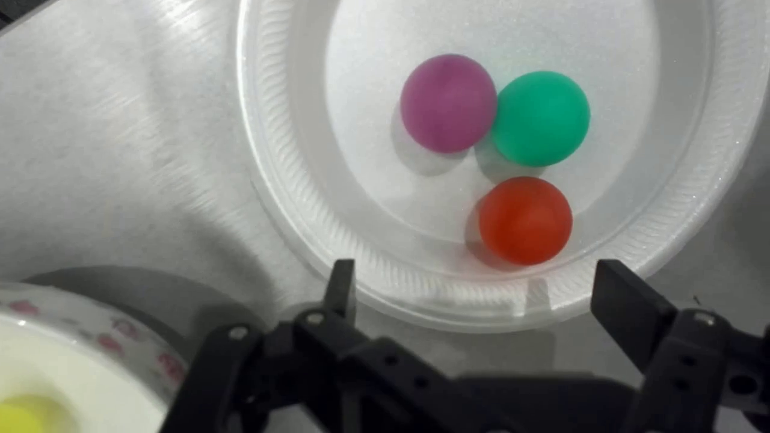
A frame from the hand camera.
[INFO] the deep round white bowl @ 91,385 depth (from camera): 206 mm
[INFO] the red ball @ 526,221 aperture needed: 40 mm
[INFO] the shallow round white plate @ 361,108 camera distance: 199 mm
